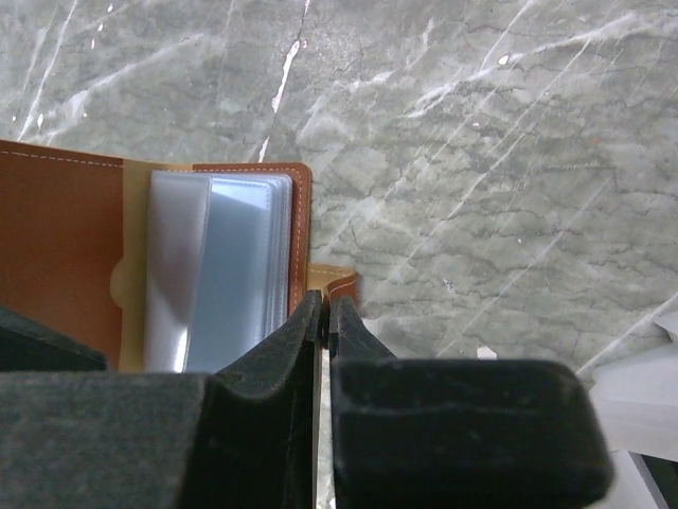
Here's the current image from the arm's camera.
Q: What's the z-distance of the point at (352, 123) from the camera in centimetres?
A: The depth is 17.0 cm.
Q: How far is the point at (171, 230) from where the picture was taken in centimetres?
A: The depth is 17.1 cm.
Q: Which of these is closer to the viewer: the point at (291, 198) or the point at (507, 75)?
A: The point at (507, 75), by the look of it.
Q: What's the camera depth reading for the point at (185, 329) in centimetres?
A: That's 16.9 cm.
Q: Estimate how far from the lens the point at (274, 152) is. In centimetres, please.
A: About 18.1 cm.
Q: Report the depth value at the point at (371, 287). In centimetres, please.
A: Close to 17.2 cm.
Q: What's the distance between the point at (171, 230) and the point at (352, 123) in centimetres?
A: The distance is about 8.6 cm.
Q: How far is the point at (507, 75) located from the point at (291, 198) in centimetres?
A: The distance is about 9.5 cm.
